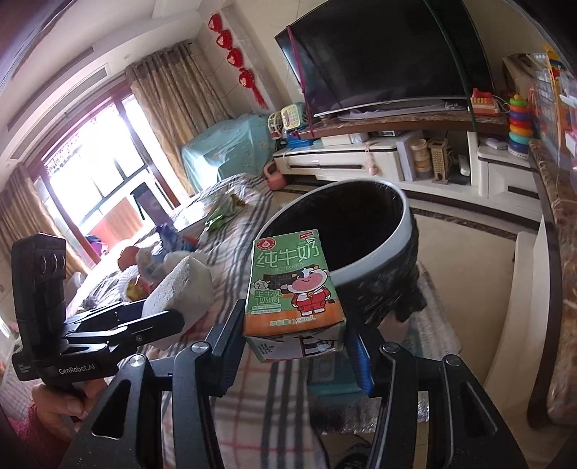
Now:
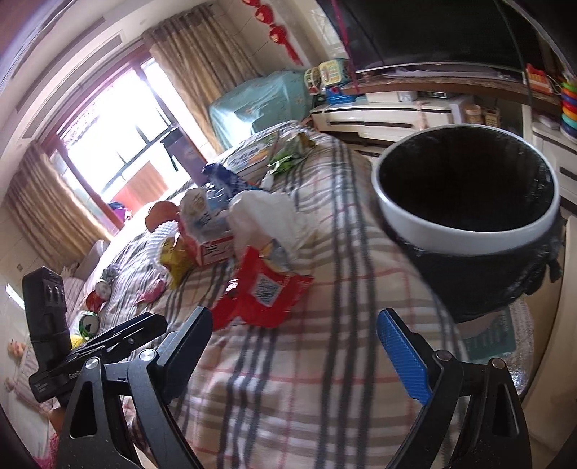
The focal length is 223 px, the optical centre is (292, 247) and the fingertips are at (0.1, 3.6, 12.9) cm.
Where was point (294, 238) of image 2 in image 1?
[204, 282]
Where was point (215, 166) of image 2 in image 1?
[164, 227]
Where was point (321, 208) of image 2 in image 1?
[227, 261]
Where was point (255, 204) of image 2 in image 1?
[177, 261]
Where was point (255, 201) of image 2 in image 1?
[177, 259]
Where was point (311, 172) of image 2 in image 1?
[231, 230]
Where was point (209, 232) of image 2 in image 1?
[155, 277]
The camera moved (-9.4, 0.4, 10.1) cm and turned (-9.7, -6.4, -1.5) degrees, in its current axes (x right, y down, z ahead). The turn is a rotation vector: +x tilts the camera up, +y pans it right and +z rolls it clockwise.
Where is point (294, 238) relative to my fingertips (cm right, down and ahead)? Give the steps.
Same point in image 1: (204, 282)
Lens distortion: too large to triangulate
Estimated depth ~ 21.3 cm
Right of the camera = (x - centre x) * depth / focal length = (294 - 292) * 21.3 / 223 = 0.2 cm
Down from the camera = (y - centre y) * depth / focal length = (238 - 247) * 21.3 / 223 = -0.9 cm
Offset = (right, down, depth) - fingertips = (0.2, -0.9, 21.3) - (0.1, 3.6, 12.9) = (0.1, -4.5, 8.4) cm
Between the fingers? no
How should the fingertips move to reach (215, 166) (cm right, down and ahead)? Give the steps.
Same point in image 1: (164, 227)
Lens distortion: too large to triangulate
Estimated depth ~ 28.2 cm
Right of the camera ~ -10.7 cm
Down from the camera ~ -11.4 cm
Offset = (right, down, depth) - fingertips = (-10.7, -11.4, 28.2) - (0.1, 3.6, 12.9) = (-10.8, -15.0, 15.3) cm
Between the fingers? no
